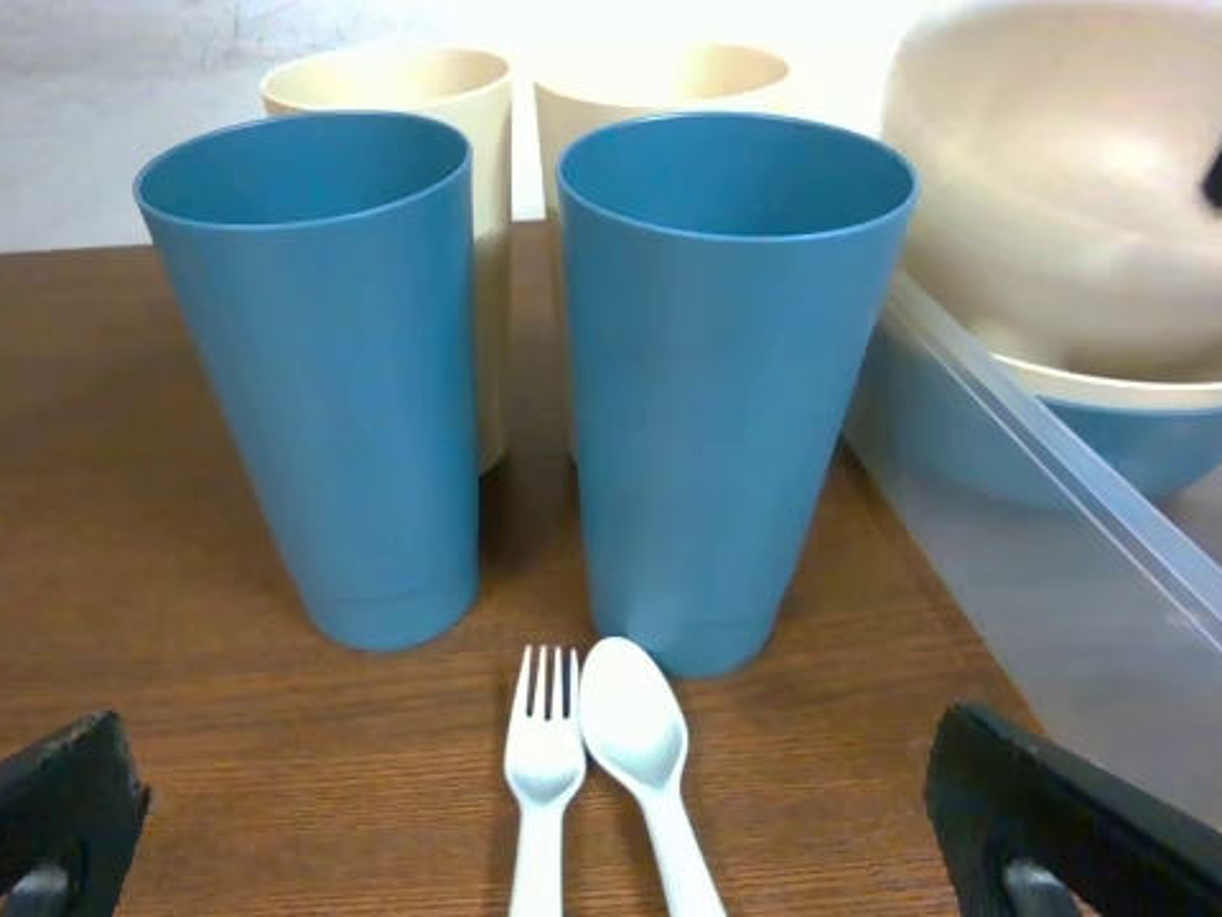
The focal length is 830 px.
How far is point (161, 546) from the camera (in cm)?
35.0
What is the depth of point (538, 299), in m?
0.51
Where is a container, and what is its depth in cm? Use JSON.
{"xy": [1159, 612], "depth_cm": 20.5}
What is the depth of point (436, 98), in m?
0.33
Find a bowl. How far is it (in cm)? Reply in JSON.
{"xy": [1062, 103], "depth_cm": 31.0}
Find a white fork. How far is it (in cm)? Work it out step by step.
Pixel: (543, 734)
Edge pixels: (507, 781), (581, 781)
Span in pixels = 581 - 507 = 74 px
Physical span ≈ 2.3 cm
Depth = focal length * physical span / span in pixels = 830 * 2.3 / 74 = 25.8 cm
